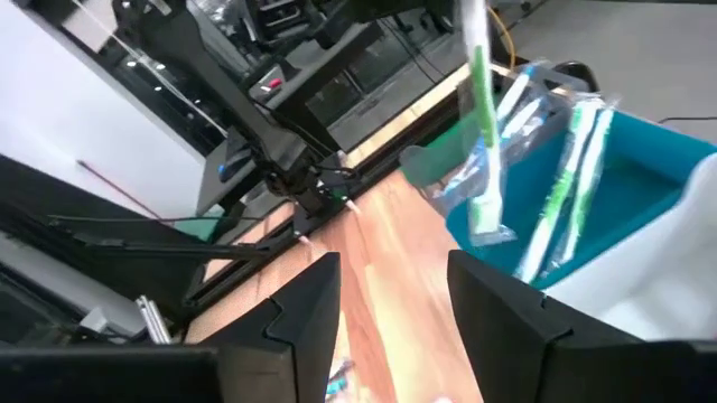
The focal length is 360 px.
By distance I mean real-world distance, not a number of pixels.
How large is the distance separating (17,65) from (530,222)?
404.8 centimetres

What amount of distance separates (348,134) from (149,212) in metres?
2.116

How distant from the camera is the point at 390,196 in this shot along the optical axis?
23.21 inches

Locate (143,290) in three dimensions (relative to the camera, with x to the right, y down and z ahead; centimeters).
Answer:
(-41.5, 16.8, 67.3)

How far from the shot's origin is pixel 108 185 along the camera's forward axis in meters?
3.365

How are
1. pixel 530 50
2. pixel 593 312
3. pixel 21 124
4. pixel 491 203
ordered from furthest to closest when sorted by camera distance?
pixel 21 124 → pixel 530 50 → pixel 593 312 → pixel 491 203

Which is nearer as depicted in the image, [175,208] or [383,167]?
[383,167]

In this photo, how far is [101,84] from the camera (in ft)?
10.204

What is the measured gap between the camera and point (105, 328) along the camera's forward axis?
129.6 centimetres

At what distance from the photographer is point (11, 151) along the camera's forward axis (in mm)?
3036

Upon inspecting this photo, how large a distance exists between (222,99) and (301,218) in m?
0.253

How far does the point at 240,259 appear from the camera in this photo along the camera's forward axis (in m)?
0.679

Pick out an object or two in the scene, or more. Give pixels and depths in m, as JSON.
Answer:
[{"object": "teal bin", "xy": [639, 168], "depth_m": 0.329}]

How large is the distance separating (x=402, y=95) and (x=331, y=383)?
10.275 ft

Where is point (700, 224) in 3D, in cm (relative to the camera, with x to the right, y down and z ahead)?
(23.4, 1.6, 25.1)

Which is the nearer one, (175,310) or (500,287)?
(500,287)

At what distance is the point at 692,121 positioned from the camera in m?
1.341

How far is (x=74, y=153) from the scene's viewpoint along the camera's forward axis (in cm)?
319.8
